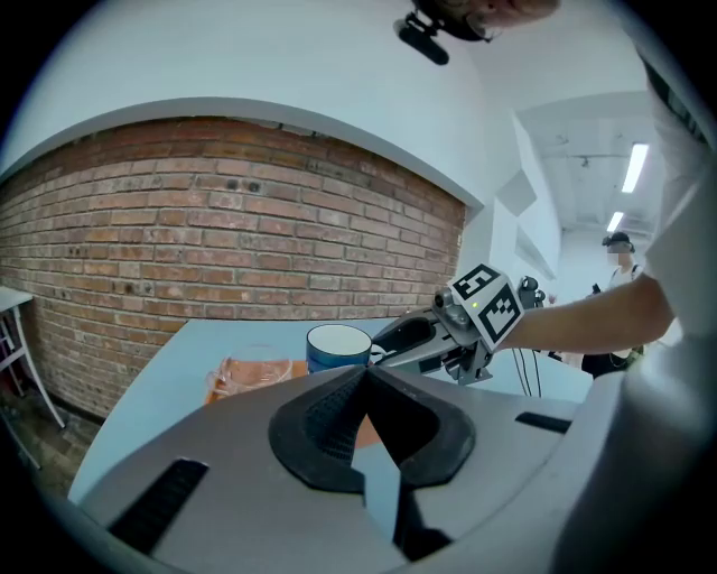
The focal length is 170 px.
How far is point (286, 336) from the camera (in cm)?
45.9
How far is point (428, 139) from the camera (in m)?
0.52
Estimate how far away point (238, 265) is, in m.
0.46
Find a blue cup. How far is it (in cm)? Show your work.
Pixel: (332, 345)
Opposite edges: (307, 349), (371, 349)
Apparent size = 371 - 307 = 64 px
Physical size ~ 6.7 cm
Depth = focal length * physical size / apparent size = 170 * 6.7 / 64 = 17.8 cm
